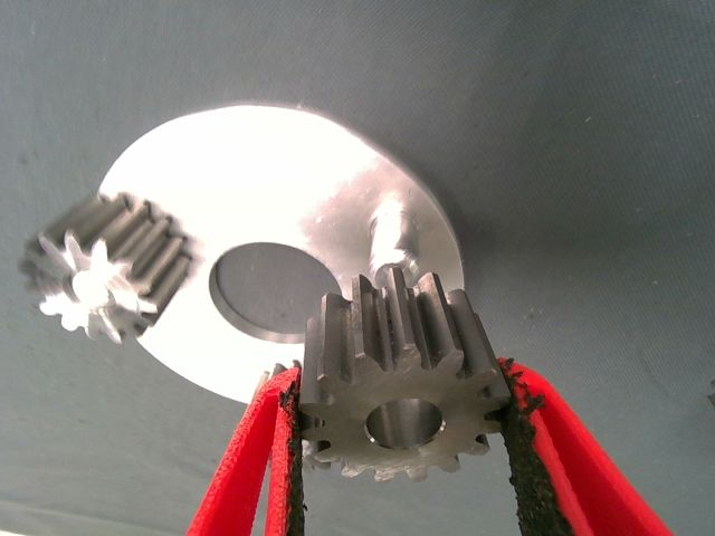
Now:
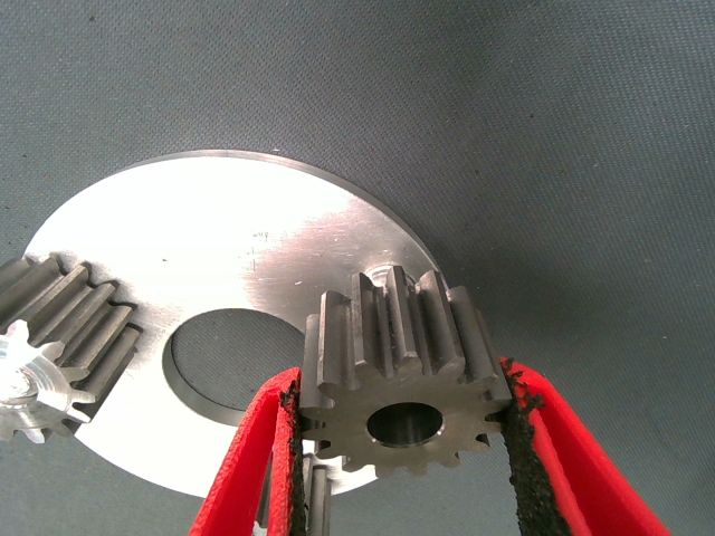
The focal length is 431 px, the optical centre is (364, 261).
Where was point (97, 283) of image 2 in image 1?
[155, 218]
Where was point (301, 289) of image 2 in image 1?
[320, 226]
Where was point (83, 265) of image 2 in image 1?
[143, 203]
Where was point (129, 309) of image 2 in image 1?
[180, 241]
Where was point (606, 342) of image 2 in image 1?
[598, 285]
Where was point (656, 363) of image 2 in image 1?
[647, 307]
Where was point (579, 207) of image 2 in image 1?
[571, 158]
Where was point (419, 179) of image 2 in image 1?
[423, 131]
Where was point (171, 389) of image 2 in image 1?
[216, 308]
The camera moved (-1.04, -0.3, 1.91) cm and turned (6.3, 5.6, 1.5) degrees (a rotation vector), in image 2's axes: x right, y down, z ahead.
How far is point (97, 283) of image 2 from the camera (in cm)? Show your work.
Match in image 1: (155, 218)
Lens distortion: small
Corrected for the turn = (155, 218) rotated by (-6.3, -5.6, -1.5) degrees = (101, 271)
Shift in y = 271 - 283 = -12 px
Pixels from centre = 271 - 261 = 10 px
Depth = (focal length * move down - pixels from centre * move ahead) / shift = (431 * (-0.3) - 10 * 1.91) / (-12) = (-129.3 - 19.1) / (-12) = -148.4 / (-12) = 12.4 cm
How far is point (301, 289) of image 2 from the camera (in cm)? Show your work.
Match in image 1: (320, 226)
Lens distortion: small
Corrected for the turn = (320, 226) rotated by (-6.3, -5.6, -1.5) degrees = (277, 275)
Shift in x = 277 - 301 = -24 px
Pixels from centre = 277 - 364 = -87 px
Depth = (focal length * move right - pixels from centre * move ahead) / shift = (431 * (-1.04) - (-87) * 1.91) / (-24) = (-448.24 - (-166.17)) / (-24) = -282.07 / (-24) = 11.8 cm
